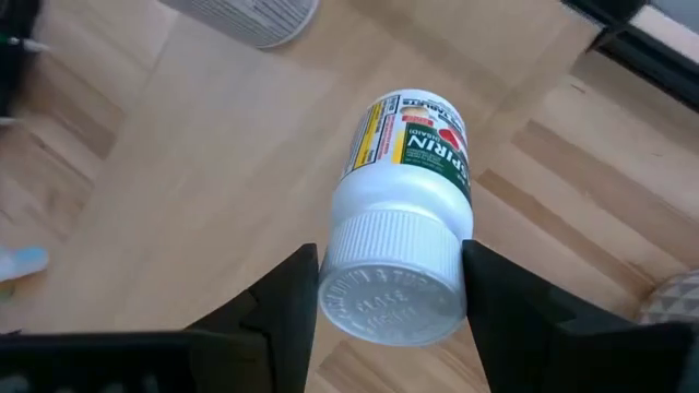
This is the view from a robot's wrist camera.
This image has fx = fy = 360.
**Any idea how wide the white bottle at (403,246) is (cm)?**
Somewhere near 4.4 centimeters.

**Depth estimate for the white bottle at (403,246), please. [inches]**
That's 3.5 inches.

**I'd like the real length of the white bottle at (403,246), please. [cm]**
9.2 centimeters end to end.

